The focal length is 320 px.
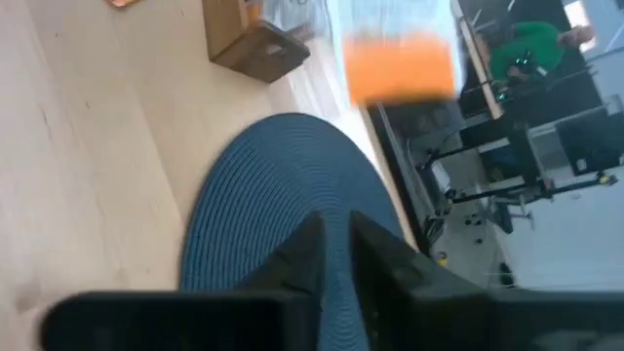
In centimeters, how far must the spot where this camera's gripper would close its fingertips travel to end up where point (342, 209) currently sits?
28.3

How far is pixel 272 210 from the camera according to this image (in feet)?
0.978

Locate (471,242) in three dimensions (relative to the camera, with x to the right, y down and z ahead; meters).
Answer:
(2.058, 0.869, 4.007)

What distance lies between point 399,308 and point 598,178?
12.283 ft

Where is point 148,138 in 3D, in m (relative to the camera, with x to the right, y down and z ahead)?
(-0.114, -0.025, 0.224)

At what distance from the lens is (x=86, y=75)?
0.667 feet

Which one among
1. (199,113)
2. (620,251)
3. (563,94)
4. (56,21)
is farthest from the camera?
(620,251)

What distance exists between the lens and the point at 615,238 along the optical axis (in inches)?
142.77

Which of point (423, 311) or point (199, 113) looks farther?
point (199, 113)

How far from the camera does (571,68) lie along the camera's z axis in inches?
125.01

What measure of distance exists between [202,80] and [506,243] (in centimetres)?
501.2

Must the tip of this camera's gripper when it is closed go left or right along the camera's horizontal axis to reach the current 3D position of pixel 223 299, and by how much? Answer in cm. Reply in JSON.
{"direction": "left", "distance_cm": 2.0}

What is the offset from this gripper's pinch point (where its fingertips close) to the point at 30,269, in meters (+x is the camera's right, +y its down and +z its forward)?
(-0.151, 0.030, 0.049)

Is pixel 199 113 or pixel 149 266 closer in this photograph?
pixel 149 266

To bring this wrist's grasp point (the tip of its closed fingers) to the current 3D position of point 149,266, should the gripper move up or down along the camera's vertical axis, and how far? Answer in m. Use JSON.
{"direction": "down", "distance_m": 0.041}

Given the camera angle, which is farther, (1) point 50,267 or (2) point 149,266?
(2) point 149,266

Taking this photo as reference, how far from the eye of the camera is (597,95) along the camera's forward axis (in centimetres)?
315.3

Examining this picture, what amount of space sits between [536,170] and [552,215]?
115.6cm

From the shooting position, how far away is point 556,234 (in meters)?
3.959

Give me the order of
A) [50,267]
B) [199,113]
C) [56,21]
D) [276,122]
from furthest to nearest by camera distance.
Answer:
[276,122] > [199,113] > [56,21] > [50,267]

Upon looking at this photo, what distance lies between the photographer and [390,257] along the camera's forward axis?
7.2 cm

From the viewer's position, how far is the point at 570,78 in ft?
10.510

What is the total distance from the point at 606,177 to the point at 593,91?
39.69 inches

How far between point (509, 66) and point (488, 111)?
1.655ft

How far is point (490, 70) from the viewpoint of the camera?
3386 millimetres

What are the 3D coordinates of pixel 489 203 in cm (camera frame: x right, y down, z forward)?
(239.1, 38.9, 417.5)

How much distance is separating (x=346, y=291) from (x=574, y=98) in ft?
13.292
